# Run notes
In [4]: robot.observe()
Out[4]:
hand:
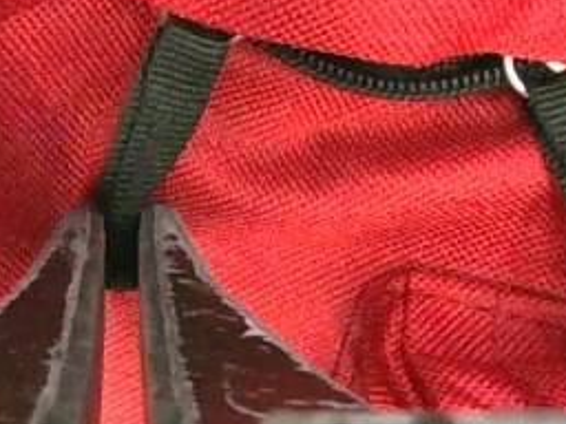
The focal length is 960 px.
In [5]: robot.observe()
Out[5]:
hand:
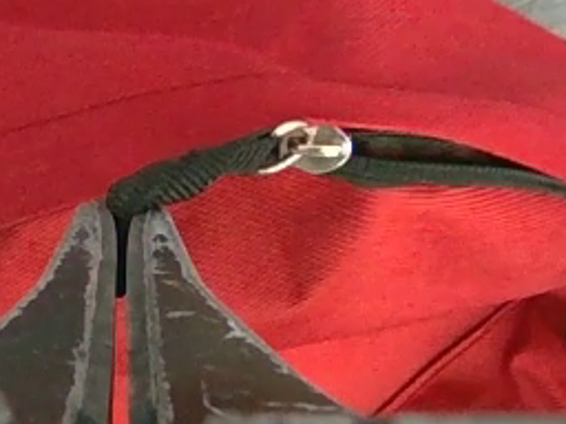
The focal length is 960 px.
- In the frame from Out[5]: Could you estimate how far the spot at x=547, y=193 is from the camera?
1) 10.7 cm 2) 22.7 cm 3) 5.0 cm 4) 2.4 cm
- 2
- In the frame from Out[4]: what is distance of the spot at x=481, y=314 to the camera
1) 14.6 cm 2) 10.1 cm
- 1
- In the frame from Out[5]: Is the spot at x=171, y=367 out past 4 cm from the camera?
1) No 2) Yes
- 2
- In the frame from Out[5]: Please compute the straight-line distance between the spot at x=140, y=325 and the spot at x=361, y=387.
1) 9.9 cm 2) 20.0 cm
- 2
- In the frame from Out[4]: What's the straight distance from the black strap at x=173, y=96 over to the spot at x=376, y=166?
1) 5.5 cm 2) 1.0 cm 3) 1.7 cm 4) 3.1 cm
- 4
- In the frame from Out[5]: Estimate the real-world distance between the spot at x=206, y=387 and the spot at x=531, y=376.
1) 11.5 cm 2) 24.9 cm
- 2
